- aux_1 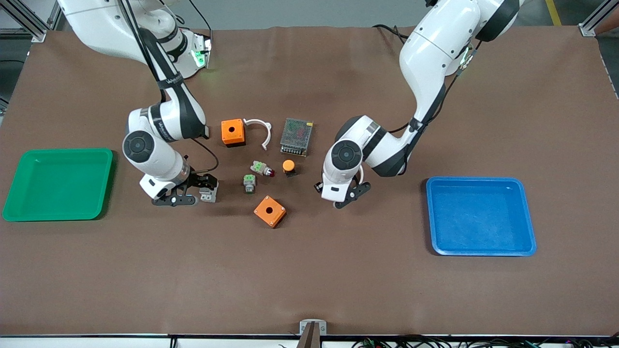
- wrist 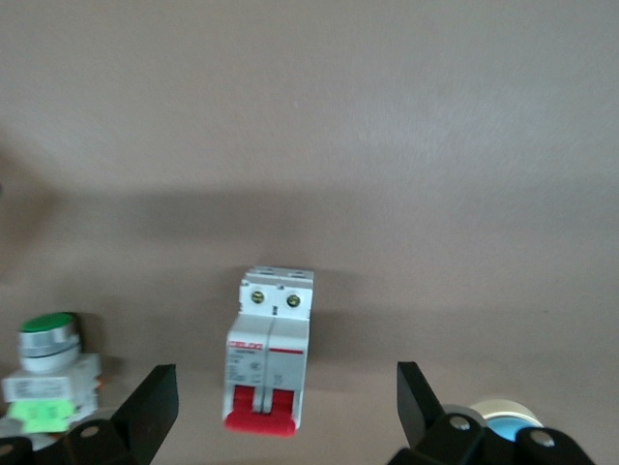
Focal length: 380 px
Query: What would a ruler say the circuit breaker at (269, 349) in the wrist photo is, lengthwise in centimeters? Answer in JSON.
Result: {"answer_cm": 8.8}
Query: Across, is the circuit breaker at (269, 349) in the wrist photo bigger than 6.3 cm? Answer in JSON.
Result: {"answer": false}
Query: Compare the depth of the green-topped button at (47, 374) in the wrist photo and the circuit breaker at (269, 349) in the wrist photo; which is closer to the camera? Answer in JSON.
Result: {"answer": "circuit breaker"}
